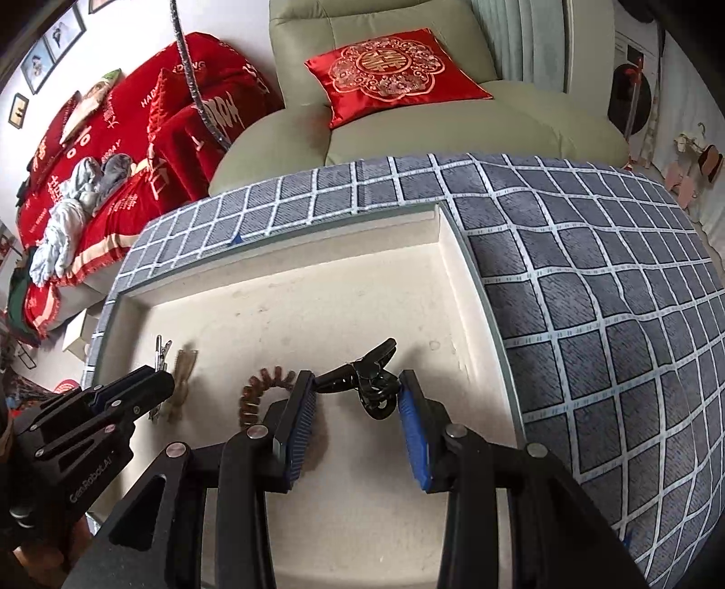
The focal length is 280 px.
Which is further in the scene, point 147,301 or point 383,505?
point 147,301

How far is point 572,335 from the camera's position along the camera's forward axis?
129 millimetres

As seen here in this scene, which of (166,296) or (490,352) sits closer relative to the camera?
(490,352)

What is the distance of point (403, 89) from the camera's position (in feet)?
1.640

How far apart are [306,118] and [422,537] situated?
30.67 inches

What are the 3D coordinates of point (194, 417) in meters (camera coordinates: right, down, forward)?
(-0.105, 0.070, 0.151)

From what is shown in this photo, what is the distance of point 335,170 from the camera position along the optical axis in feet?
0.841

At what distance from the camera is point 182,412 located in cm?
15.4

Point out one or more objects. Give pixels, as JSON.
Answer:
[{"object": "grey checked cloth", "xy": [612, 295]}]

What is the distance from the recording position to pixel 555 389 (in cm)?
11.8

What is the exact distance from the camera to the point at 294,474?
0.221ft

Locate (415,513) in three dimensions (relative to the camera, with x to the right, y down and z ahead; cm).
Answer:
(2.9, 9.7, 10.5)

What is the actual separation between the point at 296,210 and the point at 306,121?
488 mm

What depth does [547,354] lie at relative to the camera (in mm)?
129

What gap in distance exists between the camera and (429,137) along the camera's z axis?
1.417 feet

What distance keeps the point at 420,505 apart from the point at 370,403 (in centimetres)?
5.9

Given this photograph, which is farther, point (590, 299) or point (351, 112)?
point (351, 112)

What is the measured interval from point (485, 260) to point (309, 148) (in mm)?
445
